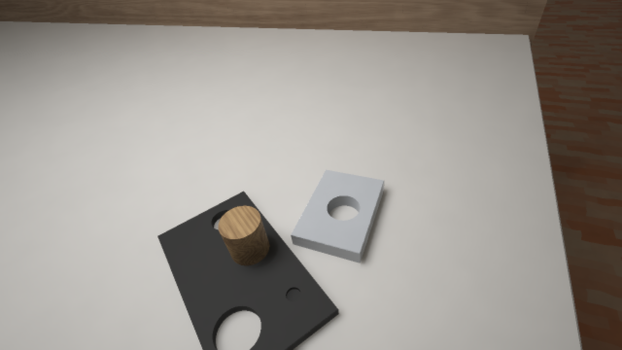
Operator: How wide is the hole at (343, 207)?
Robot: 3 centimeters
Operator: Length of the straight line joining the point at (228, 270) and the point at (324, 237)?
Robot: 9 centimeters
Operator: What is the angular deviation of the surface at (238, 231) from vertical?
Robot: 90°
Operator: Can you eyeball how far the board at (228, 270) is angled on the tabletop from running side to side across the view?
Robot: 55°
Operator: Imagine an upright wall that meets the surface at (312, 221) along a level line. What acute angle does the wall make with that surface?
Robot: 90°
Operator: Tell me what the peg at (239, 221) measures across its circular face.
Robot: 4 centimeters
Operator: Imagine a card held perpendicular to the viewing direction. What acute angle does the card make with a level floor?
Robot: 48°
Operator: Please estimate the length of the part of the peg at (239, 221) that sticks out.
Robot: 4 centimeters
